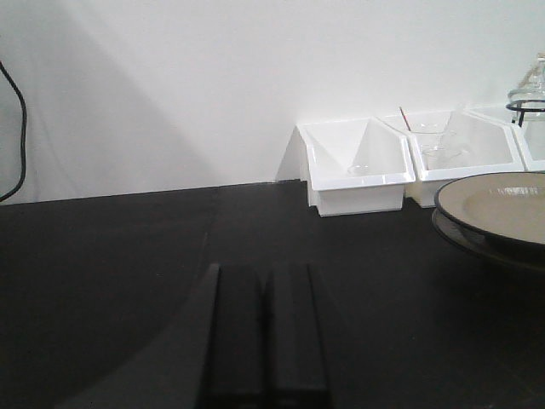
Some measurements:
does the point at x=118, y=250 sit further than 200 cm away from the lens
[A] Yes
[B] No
[B]
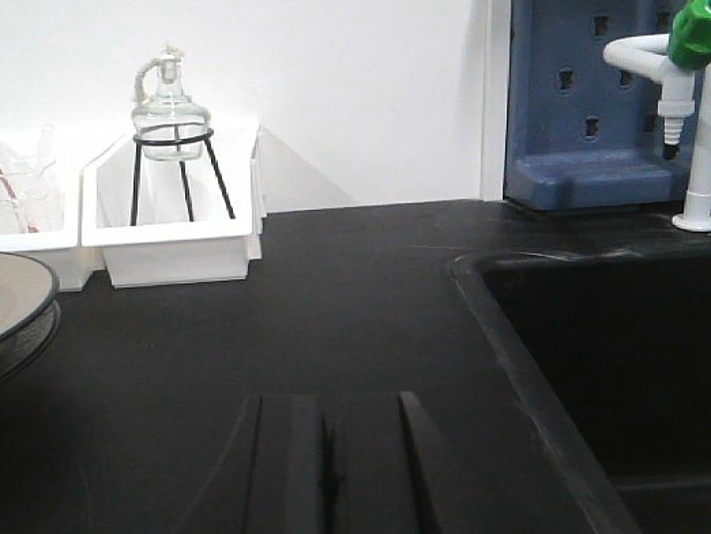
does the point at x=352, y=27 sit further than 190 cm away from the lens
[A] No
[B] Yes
[A]
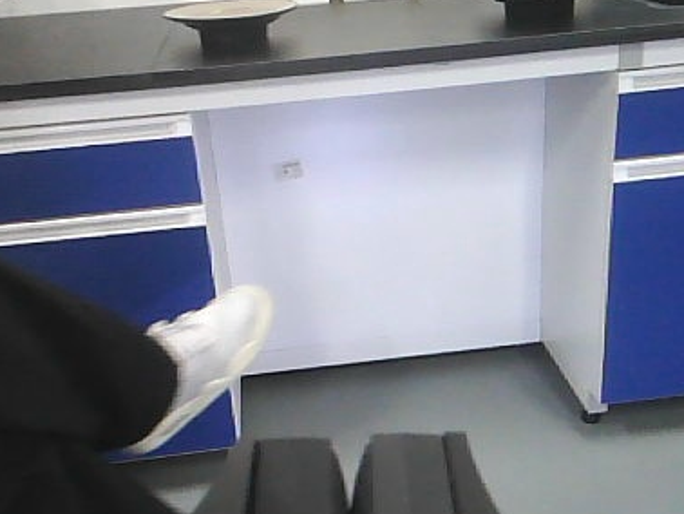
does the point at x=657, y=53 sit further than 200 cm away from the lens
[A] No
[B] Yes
[A]
